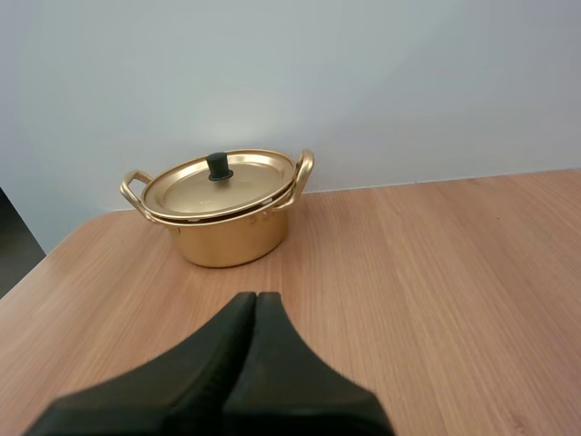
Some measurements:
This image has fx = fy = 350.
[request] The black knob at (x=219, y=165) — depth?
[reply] Around 361 millimetres
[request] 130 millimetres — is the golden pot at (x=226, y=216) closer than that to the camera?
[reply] No
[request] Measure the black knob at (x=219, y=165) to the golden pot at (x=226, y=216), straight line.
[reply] Around 65 millimetres
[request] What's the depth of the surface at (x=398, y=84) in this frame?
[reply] Around 415 millimetres
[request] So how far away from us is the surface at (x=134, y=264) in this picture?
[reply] Around 400 millimetres
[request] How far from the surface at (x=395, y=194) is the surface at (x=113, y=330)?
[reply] Around 351 millimetres
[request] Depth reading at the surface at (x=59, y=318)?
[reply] Around 338 millimetres
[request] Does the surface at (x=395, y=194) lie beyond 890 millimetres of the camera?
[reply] No
